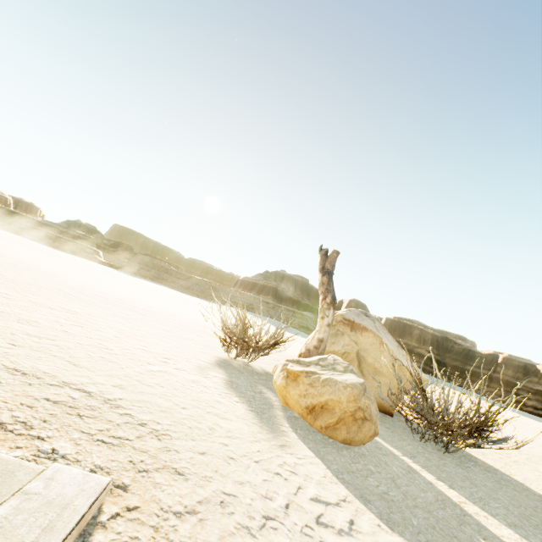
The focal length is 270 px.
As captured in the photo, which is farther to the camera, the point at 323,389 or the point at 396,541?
the point at 323,389

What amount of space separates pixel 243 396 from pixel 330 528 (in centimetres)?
165

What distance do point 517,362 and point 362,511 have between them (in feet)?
316

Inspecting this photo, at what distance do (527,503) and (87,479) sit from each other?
12.5 ft

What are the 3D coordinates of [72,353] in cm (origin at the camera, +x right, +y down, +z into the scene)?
(-172, 71, 234)

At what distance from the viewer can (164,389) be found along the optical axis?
89.5 inches

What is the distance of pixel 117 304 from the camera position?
261 inches

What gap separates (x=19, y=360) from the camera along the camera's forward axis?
6.13 ft

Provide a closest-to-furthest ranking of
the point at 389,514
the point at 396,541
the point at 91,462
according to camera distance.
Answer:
the point at 91,462, the point at 396,541, the point at 389,514

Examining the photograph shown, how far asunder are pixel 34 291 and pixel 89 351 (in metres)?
3.03

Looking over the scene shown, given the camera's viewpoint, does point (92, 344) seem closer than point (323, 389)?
No

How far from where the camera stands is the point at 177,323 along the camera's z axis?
23.4 ft

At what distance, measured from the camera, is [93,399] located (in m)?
1.70

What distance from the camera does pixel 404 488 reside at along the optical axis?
199 cm

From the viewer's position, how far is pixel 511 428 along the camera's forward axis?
11.2m

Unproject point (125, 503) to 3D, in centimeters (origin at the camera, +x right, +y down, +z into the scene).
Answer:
(-54, 87, 102)

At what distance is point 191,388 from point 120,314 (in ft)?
11.6

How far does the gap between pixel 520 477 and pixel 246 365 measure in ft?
13.1

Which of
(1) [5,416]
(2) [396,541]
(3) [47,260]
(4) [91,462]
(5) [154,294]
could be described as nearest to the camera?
(4) [91,462]

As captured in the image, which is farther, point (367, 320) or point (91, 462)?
point (367, 320)

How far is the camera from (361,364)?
4.88 metres

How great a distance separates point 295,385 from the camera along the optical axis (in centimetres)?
279

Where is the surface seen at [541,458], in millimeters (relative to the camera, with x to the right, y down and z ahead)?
(5835, 4045, 5844)
